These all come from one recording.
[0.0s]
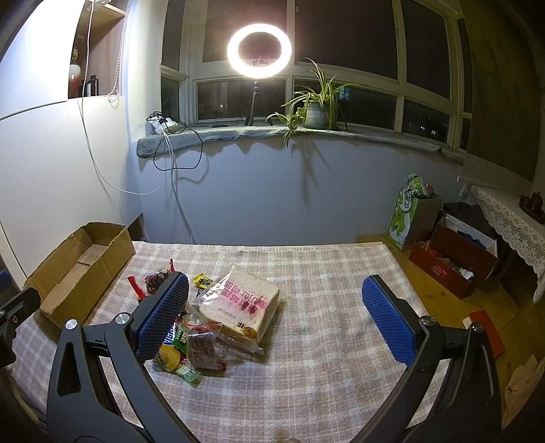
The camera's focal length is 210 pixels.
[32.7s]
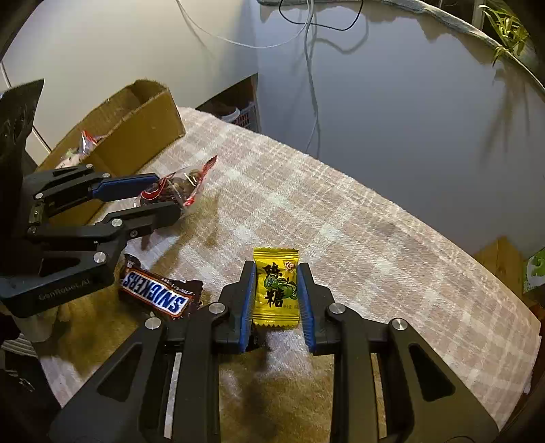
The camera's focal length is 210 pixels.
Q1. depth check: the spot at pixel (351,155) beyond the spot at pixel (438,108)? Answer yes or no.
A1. Yes.

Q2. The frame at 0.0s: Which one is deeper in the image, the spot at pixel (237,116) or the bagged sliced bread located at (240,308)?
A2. The spot at pixel (237,116).

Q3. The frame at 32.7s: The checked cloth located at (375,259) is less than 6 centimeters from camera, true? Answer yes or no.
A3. No.

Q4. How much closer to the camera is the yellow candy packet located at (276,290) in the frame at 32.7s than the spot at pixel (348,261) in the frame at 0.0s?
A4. 26.9 centimeters.

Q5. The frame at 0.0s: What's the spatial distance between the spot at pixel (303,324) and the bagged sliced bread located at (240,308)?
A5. 9.3 centimeters.

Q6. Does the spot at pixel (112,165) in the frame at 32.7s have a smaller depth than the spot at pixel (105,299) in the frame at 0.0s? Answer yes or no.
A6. Yes.

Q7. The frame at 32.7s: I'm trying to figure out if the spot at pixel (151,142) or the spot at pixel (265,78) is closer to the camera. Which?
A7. The spot at pixel (151,142).

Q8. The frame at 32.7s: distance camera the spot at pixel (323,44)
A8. 38.7 centimeters.

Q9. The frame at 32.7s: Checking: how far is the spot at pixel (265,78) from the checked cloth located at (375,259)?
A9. 67.6 centimeters.

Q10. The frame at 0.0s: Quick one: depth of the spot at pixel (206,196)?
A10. 78.4 centimeters.

